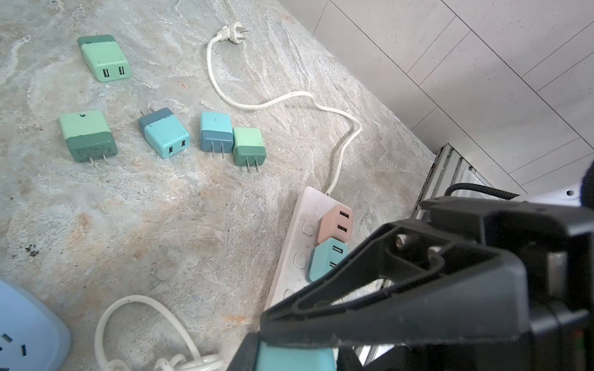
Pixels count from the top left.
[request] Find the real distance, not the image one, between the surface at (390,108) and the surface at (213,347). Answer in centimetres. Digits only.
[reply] 60.9
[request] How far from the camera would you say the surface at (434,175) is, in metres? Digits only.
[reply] 0.528
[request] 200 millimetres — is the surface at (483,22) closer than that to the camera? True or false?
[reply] False.
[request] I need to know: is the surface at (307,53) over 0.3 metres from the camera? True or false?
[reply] True.
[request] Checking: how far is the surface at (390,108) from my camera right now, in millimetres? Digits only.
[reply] 639
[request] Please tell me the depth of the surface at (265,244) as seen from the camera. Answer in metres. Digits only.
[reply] 0.314
